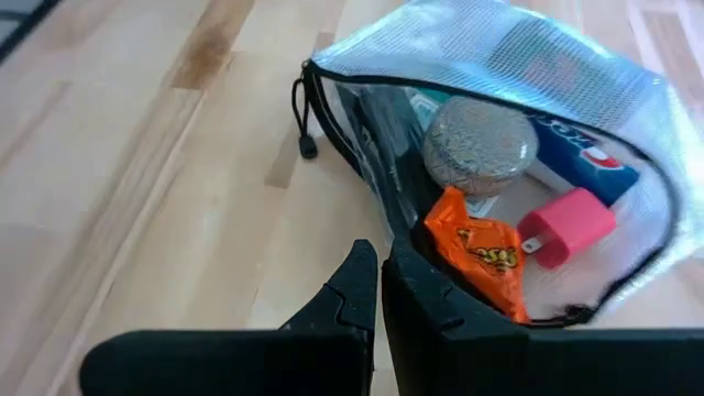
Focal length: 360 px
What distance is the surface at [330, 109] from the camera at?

26.7 cm

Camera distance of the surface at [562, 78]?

21.7 cm

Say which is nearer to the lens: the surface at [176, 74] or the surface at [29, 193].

the surface at [29, 193]

